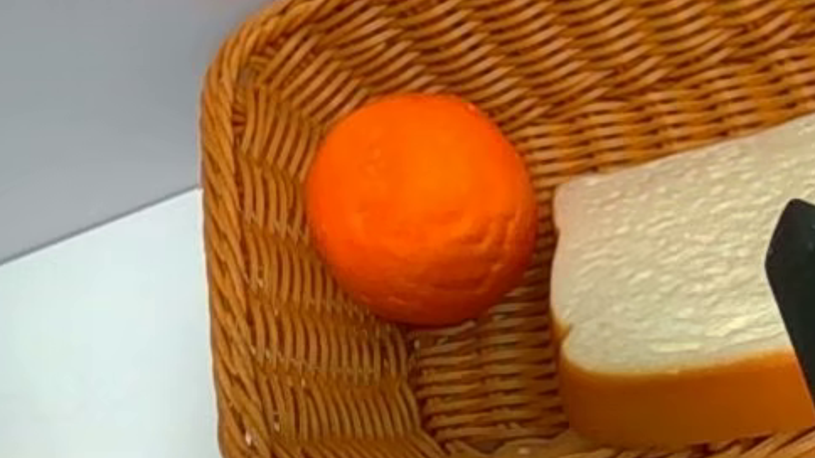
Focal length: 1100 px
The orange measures 6.9 cm across.
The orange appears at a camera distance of 33.4 cm.
